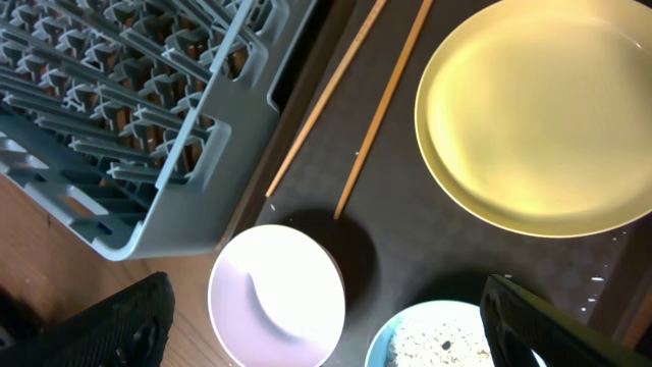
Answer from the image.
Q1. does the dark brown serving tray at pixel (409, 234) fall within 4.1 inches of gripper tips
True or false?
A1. False

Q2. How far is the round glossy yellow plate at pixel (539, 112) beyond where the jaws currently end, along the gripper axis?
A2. ~7.2 inches

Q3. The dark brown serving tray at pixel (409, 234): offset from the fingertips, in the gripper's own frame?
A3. 2.8 inches to the right; 3.3 inches down; 6.4 inches forward

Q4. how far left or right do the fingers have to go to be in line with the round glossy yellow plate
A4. 6.6 inches to the right

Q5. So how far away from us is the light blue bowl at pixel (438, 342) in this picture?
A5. ~10.1 inches

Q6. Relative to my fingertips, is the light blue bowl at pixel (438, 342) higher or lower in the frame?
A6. Lower

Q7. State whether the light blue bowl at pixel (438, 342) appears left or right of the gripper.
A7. Right

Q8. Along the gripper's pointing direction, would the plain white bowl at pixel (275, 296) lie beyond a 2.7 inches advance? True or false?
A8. True

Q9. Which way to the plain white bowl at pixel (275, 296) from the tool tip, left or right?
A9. Left

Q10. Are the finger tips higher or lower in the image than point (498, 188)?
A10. Lower

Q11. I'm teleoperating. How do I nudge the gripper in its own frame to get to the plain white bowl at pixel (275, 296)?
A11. 1.8 inches to the left; 6.0 inches down; 6.4 inches forward

